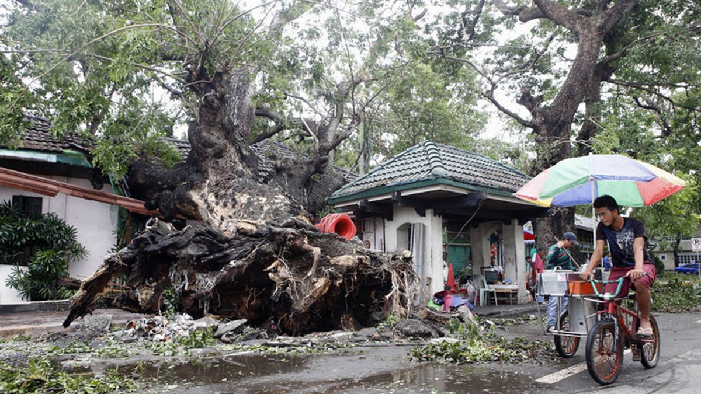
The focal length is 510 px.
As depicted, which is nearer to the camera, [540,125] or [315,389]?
[315,389]

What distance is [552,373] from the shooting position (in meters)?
5.44

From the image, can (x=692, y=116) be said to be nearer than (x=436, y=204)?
No

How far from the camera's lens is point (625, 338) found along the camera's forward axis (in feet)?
17.7

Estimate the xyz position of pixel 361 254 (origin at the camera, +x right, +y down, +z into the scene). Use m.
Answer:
(0.21, 1.05, 9.23)

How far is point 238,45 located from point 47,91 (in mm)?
4646

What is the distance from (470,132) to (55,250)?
2216 centimetres

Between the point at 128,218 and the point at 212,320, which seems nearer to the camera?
the point at 212,320

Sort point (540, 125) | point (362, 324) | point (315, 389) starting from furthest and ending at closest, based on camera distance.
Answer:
point (540, 125) → point (362, 324) → point (315, 389)

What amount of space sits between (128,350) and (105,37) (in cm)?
712

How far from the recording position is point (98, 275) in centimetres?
867

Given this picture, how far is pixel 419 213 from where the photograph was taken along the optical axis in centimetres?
1161

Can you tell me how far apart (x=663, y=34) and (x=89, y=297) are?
648 inches

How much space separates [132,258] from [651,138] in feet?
48.8

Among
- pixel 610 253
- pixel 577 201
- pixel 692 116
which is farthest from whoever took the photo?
pixel 692 116

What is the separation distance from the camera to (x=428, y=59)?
58.1 ft

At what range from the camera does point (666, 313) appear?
12.0 metres

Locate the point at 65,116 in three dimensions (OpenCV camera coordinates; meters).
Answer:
(-6.15, -1.74, 11.00)

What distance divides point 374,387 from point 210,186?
853cm

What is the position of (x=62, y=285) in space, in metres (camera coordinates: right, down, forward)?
(-7.32, 2.26, 12.94)

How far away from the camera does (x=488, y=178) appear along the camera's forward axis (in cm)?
1196

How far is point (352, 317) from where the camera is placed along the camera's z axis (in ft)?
32.3

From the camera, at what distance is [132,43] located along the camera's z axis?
32.6 feet
